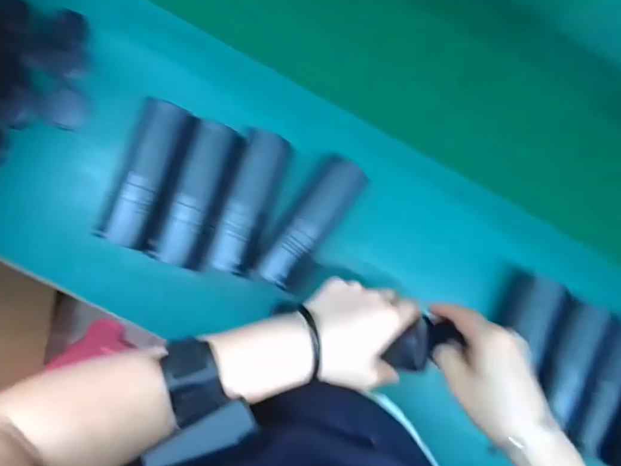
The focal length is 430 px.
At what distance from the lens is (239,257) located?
1.549 ft

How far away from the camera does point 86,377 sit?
278mm

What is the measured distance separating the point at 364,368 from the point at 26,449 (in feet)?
0.754

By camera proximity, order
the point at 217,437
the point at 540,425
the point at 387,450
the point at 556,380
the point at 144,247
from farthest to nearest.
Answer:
the point at 556,380, the point at 144,247, the point at 387,450, the point at 540,425, the point at 217,437

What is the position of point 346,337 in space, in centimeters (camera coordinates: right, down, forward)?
(2.9, 8.5, 35.5)

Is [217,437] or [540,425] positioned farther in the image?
[540,425]

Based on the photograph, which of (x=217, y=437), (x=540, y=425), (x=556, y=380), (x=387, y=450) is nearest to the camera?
(x=217, y=437)

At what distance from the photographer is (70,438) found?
0.855 feet

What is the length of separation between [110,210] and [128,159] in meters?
0.060

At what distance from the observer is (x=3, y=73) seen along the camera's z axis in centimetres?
47.4

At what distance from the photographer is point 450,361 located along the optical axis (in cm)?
35.6

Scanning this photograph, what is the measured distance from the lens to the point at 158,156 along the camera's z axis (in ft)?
1.556

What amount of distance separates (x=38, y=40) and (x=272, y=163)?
29.6 centimetres

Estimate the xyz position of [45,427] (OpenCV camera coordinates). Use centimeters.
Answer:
(-15.5, 11.4, 25.6)

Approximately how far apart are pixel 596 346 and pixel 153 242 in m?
0.525

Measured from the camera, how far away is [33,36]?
0.480m

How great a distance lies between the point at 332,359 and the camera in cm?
35.1

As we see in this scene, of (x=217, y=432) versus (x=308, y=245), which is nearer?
(x=217, y=432)

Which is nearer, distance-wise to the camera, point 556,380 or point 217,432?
point 217,432

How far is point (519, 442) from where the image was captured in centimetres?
30.9

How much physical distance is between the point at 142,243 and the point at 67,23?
27.2 cm

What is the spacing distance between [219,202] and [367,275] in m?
0.234

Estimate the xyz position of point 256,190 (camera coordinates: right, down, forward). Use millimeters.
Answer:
(-61, -48, 490)
